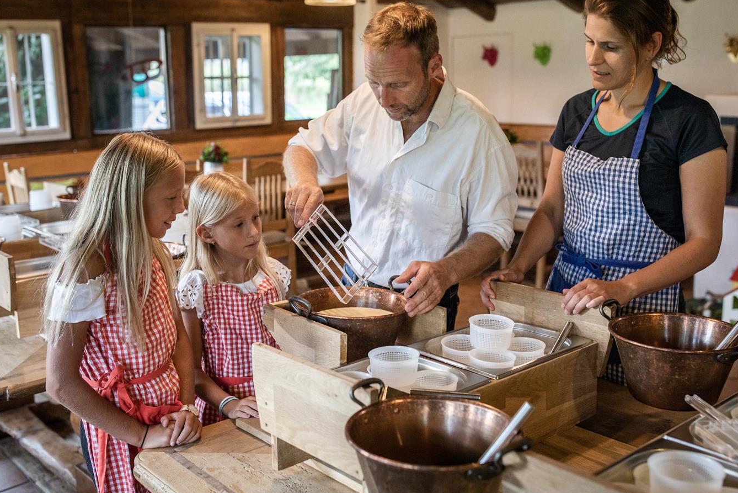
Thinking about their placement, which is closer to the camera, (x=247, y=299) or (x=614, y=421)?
(x=614, y=421)

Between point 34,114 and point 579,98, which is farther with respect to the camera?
point 34,114

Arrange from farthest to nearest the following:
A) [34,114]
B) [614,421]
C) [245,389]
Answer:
[34,114], [245,389], [614,421]

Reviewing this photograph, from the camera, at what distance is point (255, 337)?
6.10 ft

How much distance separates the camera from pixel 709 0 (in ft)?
19.5

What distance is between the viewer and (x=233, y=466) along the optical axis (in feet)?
4.24

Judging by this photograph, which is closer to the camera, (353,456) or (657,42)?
(353,456)

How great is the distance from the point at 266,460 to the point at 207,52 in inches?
237

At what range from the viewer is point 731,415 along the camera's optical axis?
1.19 metres

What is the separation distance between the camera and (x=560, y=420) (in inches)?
52.1

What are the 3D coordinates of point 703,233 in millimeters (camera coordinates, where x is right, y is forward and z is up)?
(704, 1575, 28)

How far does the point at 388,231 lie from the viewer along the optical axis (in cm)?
198

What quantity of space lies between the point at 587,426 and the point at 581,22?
19.9ft

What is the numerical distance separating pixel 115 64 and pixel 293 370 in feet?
18.8

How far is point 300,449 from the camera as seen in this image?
4.06 ft

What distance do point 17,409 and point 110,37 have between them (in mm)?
3768

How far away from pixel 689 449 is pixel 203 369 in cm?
119

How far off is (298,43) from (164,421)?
6517mm

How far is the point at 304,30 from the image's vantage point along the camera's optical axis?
24.7 ft

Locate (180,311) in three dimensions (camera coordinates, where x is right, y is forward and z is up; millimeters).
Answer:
(-459, 1819, -157)

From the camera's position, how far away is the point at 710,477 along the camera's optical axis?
37.6 inches

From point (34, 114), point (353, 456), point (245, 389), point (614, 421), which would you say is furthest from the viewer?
point (34, 114)

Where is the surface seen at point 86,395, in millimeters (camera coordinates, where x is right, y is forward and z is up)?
(-555, 1472, -292)
